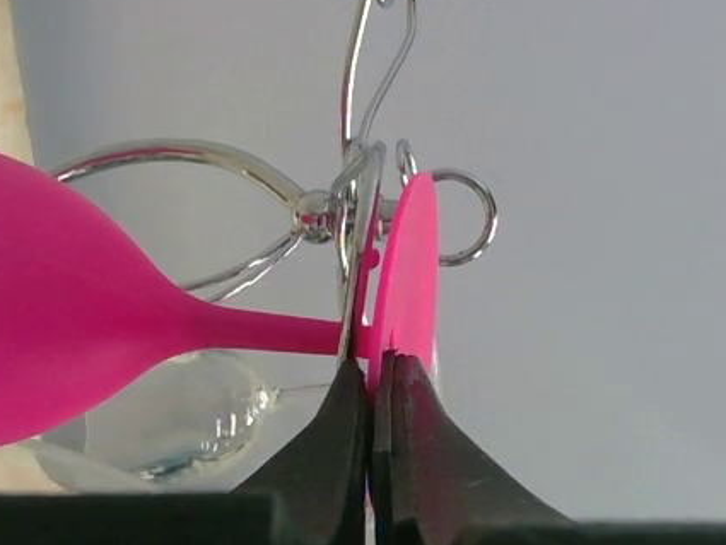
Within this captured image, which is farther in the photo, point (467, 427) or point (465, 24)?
point (467, 427)

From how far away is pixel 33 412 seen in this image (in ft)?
0.470

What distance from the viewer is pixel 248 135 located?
0.683m

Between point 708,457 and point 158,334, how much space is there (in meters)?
0.691

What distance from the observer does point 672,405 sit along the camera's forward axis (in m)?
0.695

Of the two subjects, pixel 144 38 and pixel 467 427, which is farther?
pixel 467 427

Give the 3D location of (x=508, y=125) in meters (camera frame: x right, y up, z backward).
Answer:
(0.129, 0.130, -0.651)

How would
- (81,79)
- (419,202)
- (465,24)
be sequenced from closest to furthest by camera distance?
1. (419,202)
2. (465,24)
3. (81,79)

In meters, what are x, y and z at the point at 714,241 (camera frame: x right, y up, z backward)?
(0.316, 0.027, -0.652)

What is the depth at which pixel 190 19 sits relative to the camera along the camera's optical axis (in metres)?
0.663

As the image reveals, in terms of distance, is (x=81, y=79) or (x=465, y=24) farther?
(x=81, y=79)

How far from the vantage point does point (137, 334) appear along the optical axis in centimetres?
14.7

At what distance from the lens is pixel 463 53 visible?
641 millimetres

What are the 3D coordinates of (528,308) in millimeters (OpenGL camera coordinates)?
(156, -34, -688)

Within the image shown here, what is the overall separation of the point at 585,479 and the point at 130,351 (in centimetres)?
66.4

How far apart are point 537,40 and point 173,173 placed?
352 mm

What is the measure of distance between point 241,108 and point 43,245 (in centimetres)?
55.6

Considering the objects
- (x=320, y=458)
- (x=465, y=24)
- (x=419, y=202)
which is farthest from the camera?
(x=465, y=24)

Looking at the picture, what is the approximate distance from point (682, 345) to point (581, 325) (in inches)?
3.76

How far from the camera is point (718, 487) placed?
2.330ft

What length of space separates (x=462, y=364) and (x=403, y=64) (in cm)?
28.5

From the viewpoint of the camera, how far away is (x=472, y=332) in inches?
27.61

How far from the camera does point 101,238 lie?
0.494ft
